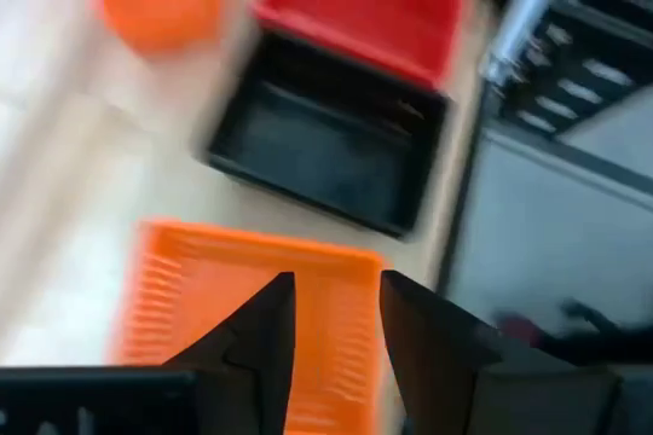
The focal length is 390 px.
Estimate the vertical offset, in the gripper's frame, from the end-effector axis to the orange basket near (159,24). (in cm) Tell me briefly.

Go 10.2 centimetres up.

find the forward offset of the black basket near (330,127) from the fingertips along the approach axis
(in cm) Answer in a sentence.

Along where the gripper points, the separation between its tips and the black basket near (330,127) is 26.3 centimetres.

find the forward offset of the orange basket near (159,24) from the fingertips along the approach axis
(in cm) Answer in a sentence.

Along where the gripper points, the separation between its tips and the orange basket near (159,24) is 28.5 centimetres.

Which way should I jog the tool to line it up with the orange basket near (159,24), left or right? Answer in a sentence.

Measured against the claw, the orange basket near (159,24) lies left.

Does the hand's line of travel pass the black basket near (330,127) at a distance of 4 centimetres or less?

yep

